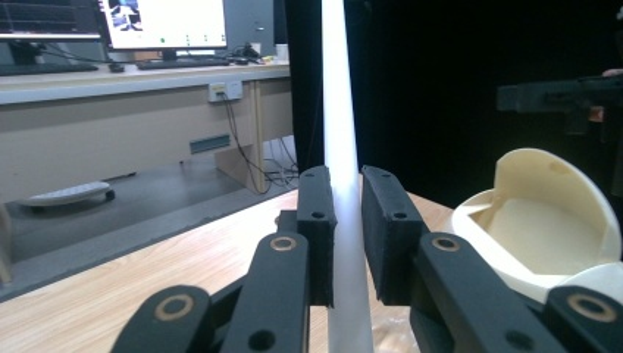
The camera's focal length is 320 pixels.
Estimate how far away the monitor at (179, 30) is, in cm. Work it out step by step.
Real span ≈ 59.7 cm
Opposite edges: (100, 30), (224, 30)
Span in pixels = 224 - 100 = 124 px
Distance from the camera = focal length * real span / span in pixels = 320 * 59.7 / 124 = 154.1 cm
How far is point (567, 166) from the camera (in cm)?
20.5
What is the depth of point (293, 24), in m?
1.350
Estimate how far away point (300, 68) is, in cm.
144.0
